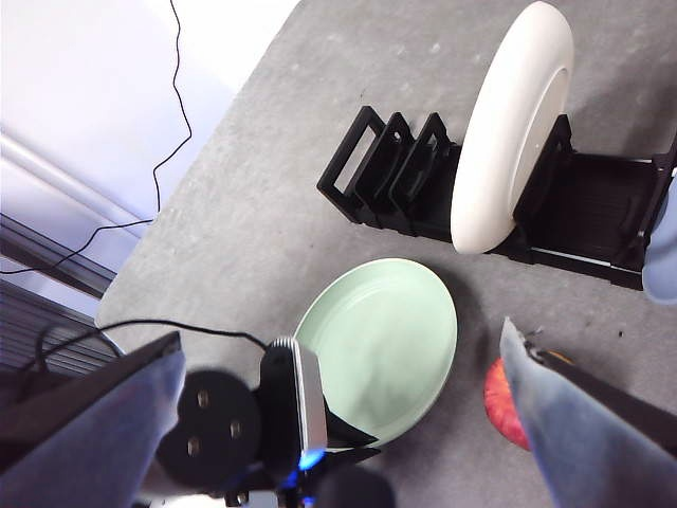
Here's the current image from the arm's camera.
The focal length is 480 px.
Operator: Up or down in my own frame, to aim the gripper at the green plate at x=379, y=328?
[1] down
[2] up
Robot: [1] down
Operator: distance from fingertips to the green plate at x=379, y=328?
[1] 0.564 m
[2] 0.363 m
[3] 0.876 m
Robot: [2] 0.363 m
